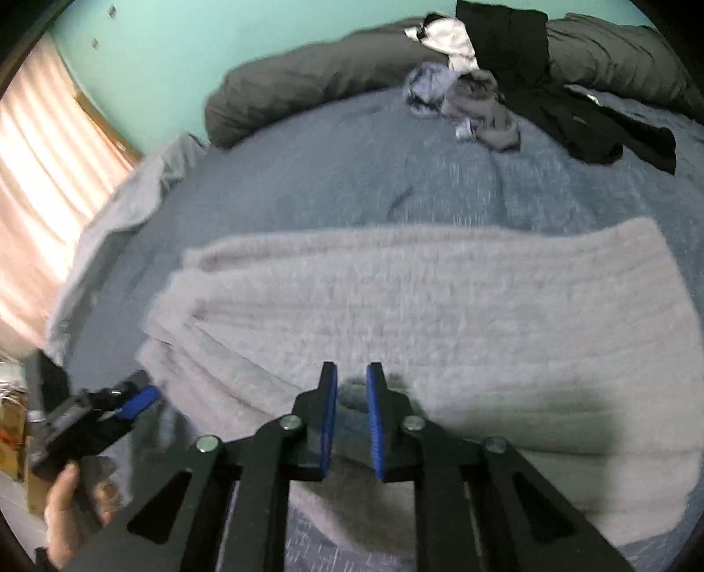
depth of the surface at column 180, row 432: 0.209 meters.
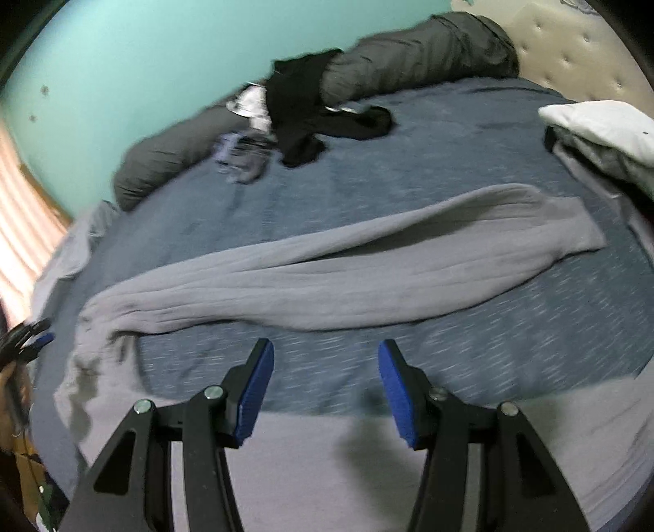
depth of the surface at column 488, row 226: 0.220 meters.
